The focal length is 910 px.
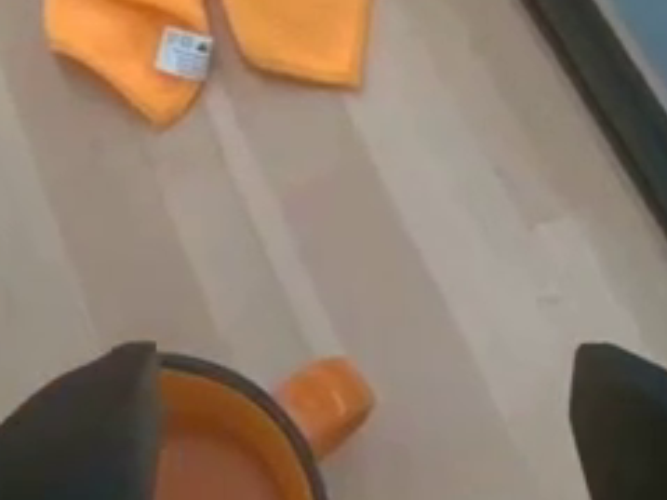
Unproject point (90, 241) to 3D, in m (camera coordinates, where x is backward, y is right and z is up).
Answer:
(-0.397, -0.108, 0.004)

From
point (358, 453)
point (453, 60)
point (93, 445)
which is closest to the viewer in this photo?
point (93, 445)

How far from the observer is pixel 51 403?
8.7 cm

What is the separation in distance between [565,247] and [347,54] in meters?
0.131

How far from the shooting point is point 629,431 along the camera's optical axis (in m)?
0.091

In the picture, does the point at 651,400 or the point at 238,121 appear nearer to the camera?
the point at 651,400

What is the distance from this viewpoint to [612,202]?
1.328 ft

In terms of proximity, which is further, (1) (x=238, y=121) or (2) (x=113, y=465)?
(1) (x=238, y=121)

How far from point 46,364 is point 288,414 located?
0.482 feet

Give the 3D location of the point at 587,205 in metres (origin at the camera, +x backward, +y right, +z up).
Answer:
(-0.404, 0.110, 0.020)

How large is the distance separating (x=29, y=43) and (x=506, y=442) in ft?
0.939

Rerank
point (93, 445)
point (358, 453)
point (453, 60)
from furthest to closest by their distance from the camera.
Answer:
point (453, 60), point (358, 453), point (93, 445)

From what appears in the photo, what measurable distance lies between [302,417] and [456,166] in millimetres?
156

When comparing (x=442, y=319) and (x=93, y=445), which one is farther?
(x=442, y=319)

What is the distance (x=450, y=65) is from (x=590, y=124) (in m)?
0.068

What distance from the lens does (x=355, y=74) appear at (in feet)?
1.378

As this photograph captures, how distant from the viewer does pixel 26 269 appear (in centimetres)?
39.2

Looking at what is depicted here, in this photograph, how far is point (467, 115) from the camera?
41.8 centimetres

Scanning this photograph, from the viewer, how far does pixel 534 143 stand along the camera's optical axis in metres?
0.413

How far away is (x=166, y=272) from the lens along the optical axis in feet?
1.287

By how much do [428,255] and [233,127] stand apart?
10.7cm

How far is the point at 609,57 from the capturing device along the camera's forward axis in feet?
1.364

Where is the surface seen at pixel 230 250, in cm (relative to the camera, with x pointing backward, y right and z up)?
(-39.6, -4.6, 0.0)
